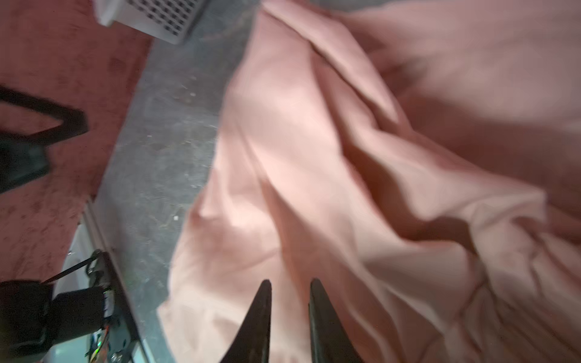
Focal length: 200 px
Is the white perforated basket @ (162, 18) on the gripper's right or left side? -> Left.
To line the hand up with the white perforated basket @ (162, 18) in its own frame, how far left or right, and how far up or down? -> 19.4 cm left, 15.2 cm up.
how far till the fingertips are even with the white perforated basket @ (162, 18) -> 33.6 cm.
